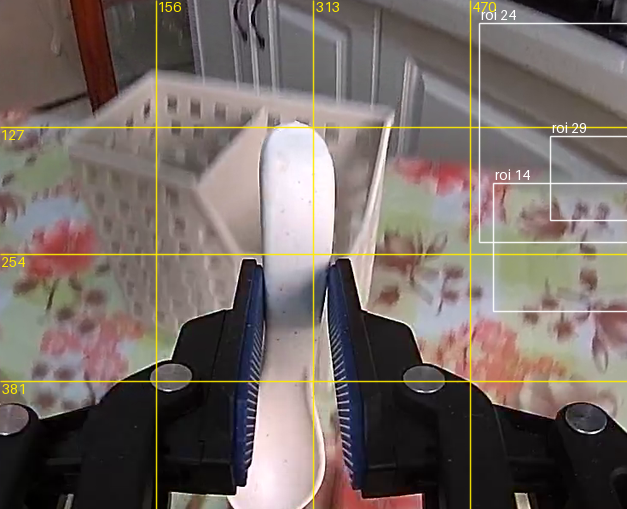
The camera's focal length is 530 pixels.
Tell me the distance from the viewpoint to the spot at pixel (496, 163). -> 60.4 centimetres
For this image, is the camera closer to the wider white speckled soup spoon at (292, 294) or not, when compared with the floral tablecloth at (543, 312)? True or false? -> True
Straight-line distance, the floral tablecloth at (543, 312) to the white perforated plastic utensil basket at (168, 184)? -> 25.4 centimetres
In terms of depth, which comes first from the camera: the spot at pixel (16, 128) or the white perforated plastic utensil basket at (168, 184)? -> The white perforated plastic utensil basket at (168, 184)
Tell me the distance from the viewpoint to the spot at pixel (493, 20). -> 48.9 centimetres
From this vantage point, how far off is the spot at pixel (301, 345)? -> 13.2 centimetres
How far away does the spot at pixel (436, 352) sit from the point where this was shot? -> 31.4 centimetres
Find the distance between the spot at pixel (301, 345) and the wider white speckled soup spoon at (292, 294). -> 1.5 centimetres
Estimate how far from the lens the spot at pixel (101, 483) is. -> 6.1 centimetres
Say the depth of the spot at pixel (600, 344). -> 30.8 centimetres
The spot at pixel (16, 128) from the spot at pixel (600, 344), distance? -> 58.2 centimetres
